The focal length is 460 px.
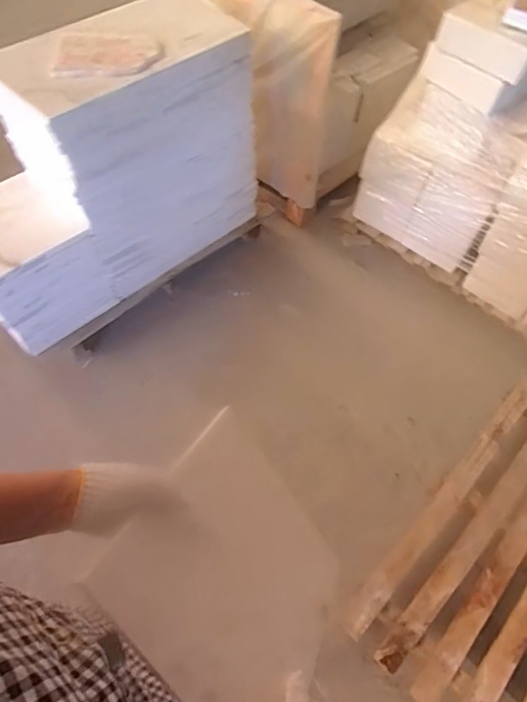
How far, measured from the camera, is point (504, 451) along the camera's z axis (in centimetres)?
128.9

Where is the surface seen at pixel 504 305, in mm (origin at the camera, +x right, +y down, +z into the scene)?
(807, -152, 1522)

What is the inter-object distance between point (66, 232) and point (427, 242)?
1.124m

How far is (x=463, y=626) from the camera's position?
1063 mm

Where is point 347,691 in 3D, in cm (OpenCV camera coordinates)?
(19.6, 79.2, 104.4)

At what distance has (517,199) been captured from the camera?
125.7 centimetres

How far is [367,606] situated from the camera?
1.082 metres

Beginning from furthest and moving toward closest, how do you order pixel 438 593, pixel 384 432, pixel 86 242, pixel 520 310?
1. pixel 520 310
2. pixel 384 432
3. pixel 86 242
4. pixel 438 593

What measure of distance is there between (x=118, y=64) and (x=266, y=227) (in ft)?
2.522

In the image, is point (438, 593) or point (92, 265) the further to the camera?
point (92, 265)

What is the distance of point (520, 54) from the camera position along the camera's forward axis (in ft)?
3.740

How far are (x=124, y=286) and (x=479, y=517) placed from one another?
119.1cm

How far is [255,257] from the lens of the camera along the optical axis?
167.9 cm

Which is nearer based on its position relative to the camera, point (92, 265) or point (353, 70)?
point (92, 265)

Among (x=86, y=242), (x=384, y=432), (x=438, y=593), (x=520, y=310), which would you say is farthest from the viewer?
(x=520, y=310)

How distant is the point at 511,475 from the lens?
124.8 cm

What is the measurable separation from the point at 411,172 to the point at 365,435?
819 millimetres

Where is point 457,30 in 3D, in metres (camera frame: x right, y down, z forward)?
(0.491, -0.808, 1.169)

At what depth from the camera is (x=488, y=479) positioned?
125.1 cm

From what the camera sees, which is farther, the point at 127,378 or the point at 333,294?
the point at 333,294

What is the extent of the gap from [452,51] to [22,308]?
130.4 cm

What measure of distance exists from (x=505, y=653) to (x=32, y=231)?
153.5cm

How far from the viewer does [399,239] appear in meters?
1.634
